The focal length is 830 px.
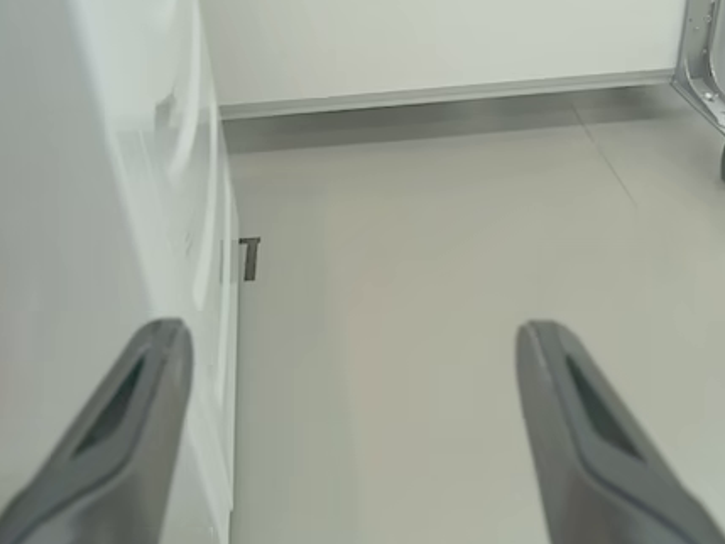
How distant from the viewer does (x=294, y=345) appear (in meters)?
0.75

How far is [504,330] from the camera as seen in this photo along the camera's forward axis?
2.481 feet

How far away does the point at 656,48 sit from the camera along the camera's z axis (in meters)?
1.00

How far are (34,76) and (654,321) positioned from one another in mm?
594

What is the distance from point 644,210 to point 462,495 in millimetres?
441

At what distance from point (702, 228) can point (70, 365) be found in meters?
0.68

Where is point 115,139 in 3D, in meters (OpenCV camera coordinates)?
(-0.107, -0.057, 0.354)

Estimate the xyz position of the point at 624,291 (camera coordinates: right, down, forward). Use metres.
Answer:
(0.244, 0.018, 0.797)

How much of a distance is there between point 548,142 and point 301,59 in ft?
1.04

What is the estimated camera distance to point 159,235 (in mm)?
416

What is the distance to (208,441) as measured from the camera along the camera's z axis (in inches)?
20.29

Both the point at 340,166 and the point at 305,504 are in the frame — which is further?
the point at 340,166

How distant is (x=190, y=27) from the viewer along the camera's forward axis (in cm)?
63.6

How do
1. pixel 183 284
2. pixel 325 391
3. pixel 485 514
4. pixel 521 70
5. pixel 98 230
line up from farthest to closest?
pixel 521 70 > pixel 325 391 > pixel 485 514 > pixel 183 284 > pixel 98 230

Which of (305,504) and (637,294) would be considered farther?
(637,294)

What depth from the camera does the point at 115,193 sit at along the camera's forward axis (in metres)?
0.36

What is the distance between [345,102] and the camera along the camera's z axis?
1020 mm
